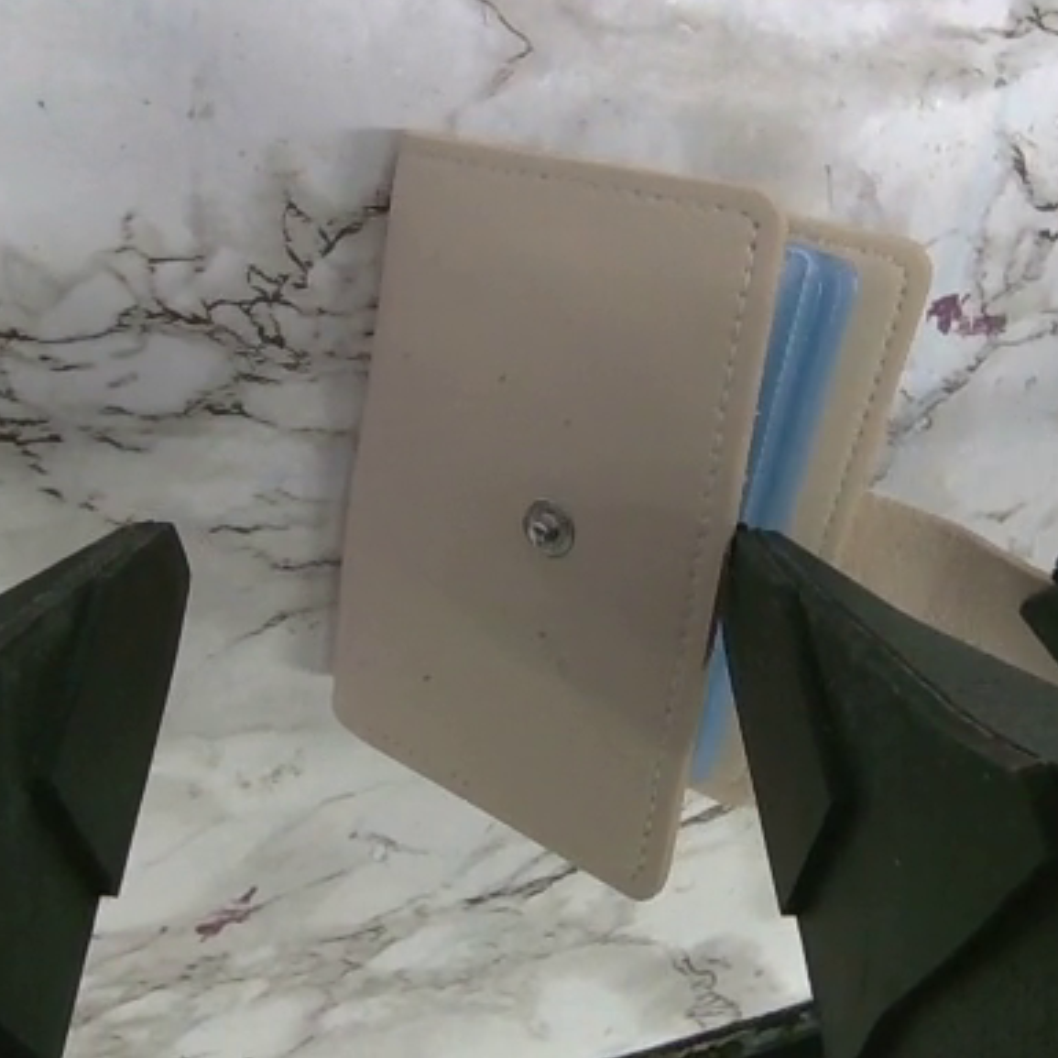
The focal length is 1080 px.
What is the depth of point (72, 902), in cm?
11.2
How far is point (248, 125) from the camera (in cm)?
16.6
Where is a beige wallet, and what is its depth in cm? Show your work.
Pixel: (572, 333)
Edge pixels: (660, 885), (760, 196)
Size in pixels = √((760 − 660)² + (885 − 196)²) = 696 px
True size ≈ 10.0 cm
Depth = focal length × true size ÷ size in pixels = 1080 × 10.0 ÷ 696 = 15.5 cm
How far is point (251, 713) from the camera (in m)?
0.203
